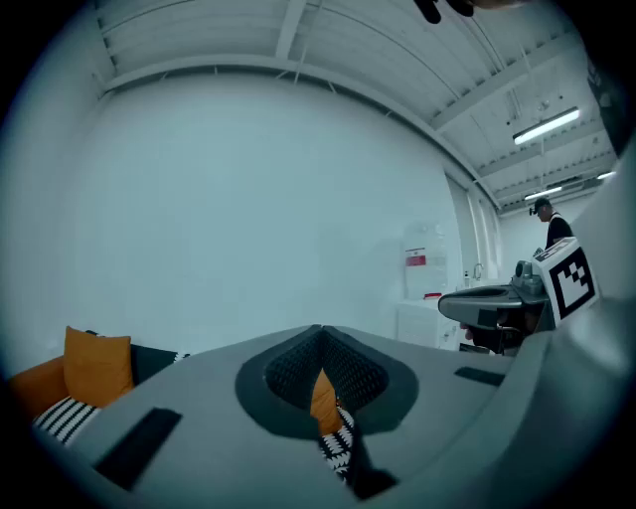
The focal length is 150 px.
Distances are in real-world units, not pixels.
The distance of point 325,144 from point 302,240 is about 71.6 cm.
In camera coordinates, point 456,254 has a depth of 136.2 cm.
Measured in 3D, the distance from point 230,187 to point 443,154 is 295.8 cm.
